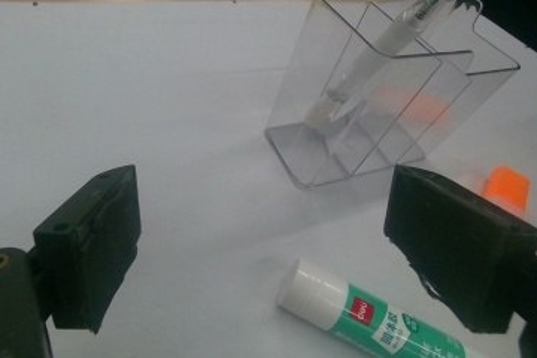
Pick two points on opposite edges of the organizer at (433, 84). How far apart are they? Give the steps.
True span ≈ 13.4 cm
Edges: (279, 93), (491, 93)
Apparent span = 491 − 279 = 212 px
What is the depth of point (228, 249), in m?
0.181
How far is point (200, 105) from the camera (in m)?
0.251
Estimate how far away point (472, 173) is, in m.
0.261
